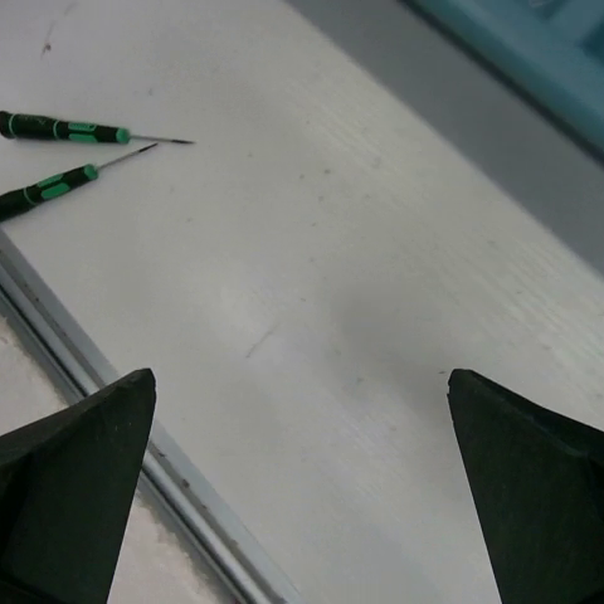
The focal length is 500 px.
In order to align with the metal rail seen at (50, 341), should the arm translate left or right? Left
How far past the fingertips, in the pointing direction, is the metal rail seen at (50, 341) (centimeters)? 12.7 cm
